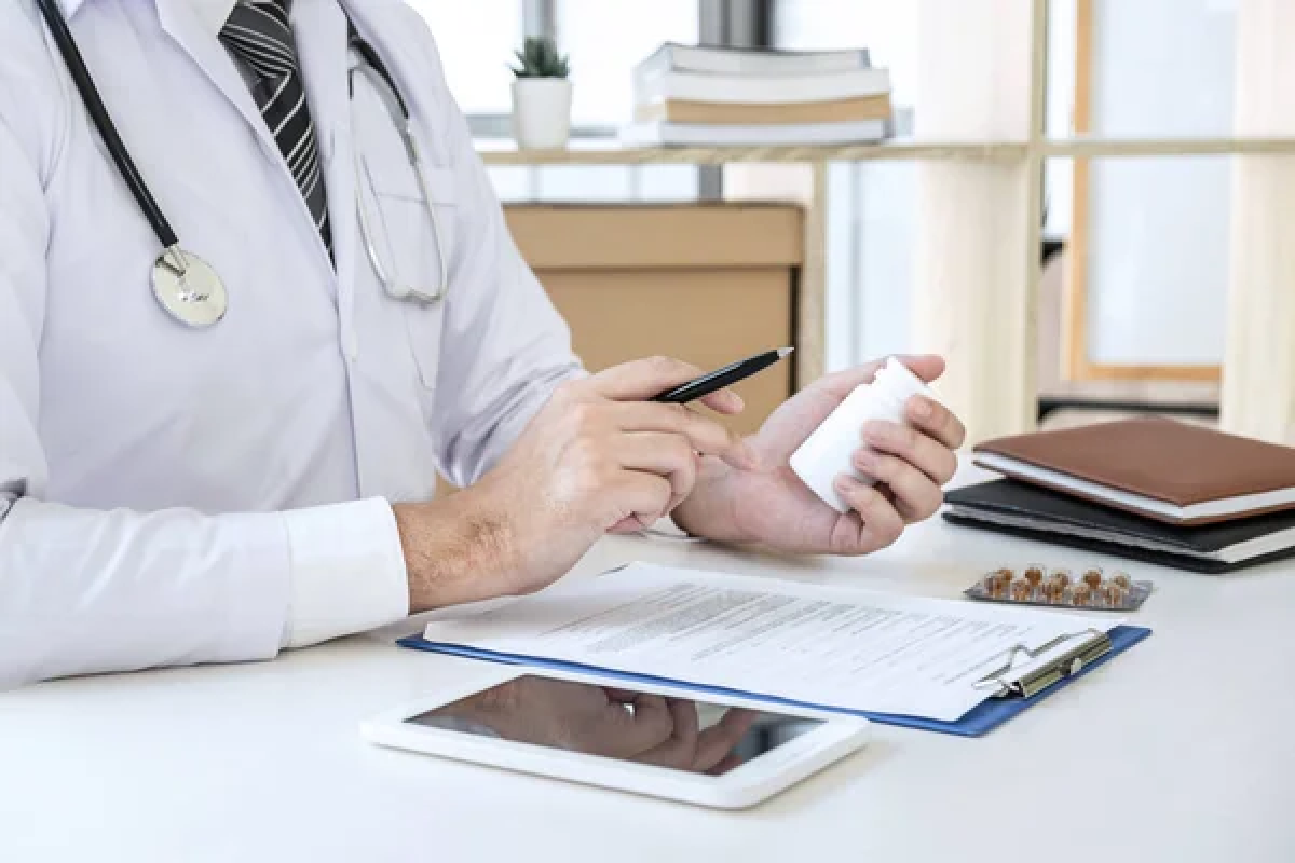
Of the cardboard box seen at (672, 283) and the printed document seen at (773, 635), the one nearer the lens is the printed document.
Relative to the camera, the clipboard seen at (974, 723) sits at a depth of 1.20 meters.
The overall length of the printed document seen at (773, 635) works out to 0.33 meters.
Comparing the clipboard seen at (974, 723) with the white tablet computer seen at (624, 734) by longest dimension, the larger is the clipboard.
